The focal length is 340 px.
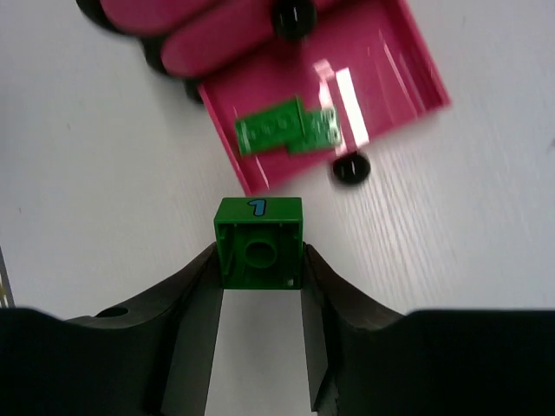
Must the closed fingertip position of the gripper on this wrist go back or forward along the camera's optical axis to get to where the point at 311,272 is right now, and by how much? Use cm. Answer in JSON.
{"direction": "back", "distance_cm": 4.1}

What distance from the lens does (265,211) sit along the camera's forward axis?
0.13m

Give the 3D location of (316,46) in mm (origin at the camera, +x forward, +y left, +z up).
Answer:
(291, -34, 144)

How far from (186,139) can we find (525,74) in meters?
0.30

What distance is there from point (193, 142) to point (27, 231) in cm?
20.5

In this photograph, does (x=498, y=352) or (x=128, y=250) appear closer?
(x=498, y=352)

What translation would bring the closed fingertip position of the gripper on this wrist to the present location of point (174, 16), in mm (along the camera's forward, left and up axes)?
(38, 51, 126)

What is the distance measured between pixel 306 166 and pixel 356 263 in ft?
0.31

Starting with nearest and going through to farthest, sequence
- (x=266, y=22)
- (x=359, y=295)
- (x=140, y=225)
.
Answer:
(x=359, y=295) → (x=266, y=22) → (x=140, y=225)

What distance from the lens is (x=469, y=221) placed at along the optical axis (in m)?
0.28

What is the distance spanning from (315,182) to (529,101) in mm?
186

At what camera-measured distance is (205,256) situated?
0.12 meters

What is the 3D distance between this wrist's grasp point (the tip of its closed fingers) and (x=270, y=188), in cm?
15.9

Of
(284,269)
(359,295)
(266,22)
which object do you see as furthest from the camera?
(266,22)

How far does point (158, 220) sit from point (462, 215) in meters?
0.27

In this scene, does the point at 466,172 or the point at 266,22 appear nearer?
the point at 266,22

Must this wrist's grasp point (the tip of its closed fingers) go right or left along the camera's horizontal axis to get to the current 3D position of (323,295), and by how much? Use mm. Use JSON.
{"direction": "right", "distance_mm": 18}

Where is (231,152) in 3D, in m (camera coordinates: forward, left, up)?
(0.277, 0.038, 0.049)

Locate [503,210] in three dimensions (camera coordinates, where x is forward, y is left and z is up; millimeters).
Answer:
(277, -186, 3)

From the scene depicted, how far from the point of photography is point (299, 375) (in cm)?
30.4

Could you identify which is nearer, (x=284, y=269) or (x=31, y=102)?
(x=284, y=269)

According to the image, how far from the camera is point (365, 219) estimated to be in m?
0.29

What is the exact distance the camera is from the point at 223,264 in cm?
13.2

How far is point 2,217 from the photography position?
35.8 cm

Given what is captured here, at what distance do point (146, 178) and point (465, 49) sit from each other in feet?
1.01

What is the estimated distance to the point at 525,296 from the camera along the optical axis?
0.898ft

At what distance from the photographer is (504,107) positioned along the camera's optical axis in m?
0.28
